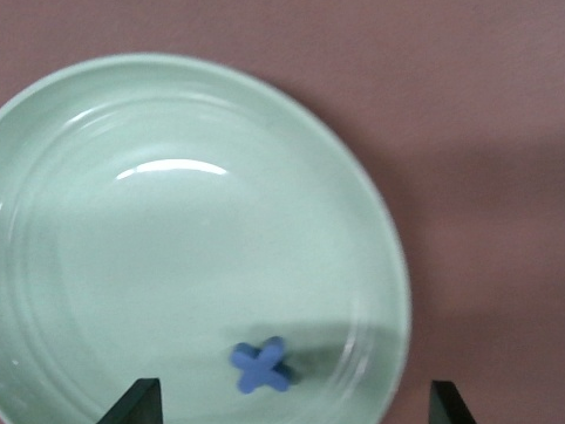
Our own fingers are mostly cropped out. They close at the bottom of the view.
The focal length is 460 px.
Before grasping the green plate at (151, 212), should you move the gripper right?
No
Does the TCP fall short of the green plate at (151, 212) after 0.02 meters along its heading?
Yes
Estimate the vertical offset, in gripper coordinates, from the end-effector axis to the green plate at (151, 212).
Up: 0.069 meters
